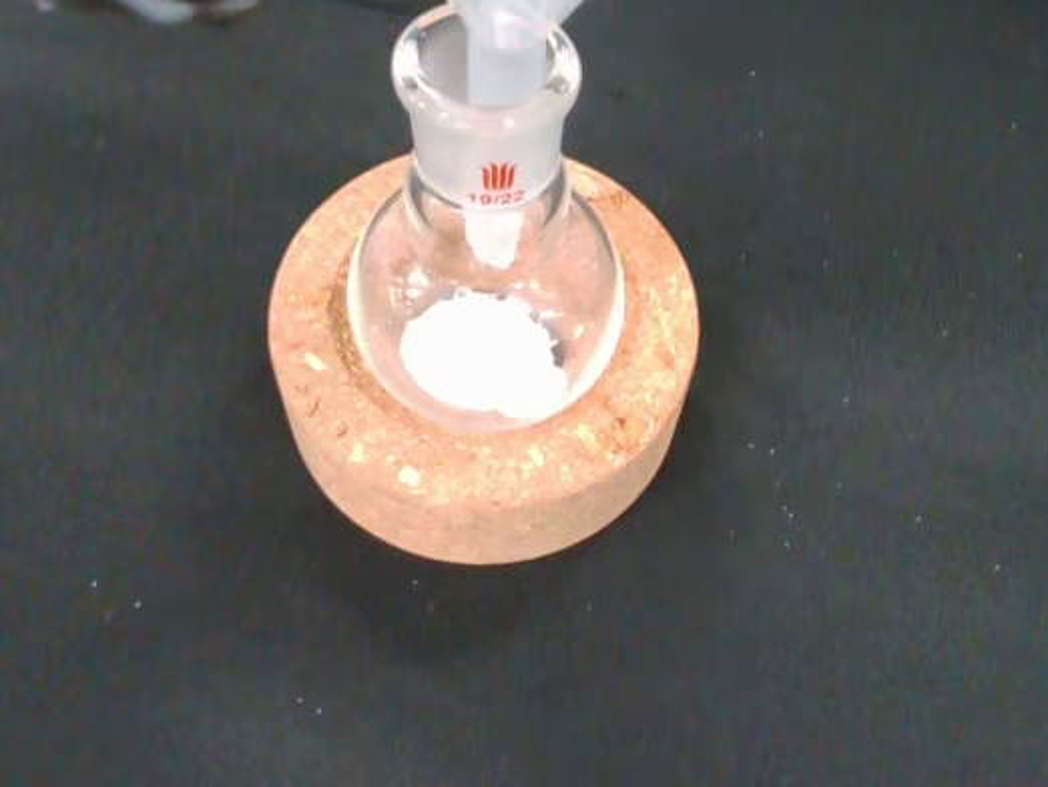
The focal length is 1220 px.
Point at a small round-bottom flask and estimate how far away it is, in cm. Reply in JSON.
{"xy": [484, 274], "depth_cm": 20.4}
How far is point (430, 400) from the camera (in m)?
0.213
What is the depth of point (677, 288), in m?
0.235
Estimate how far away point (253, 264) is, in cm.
26.0
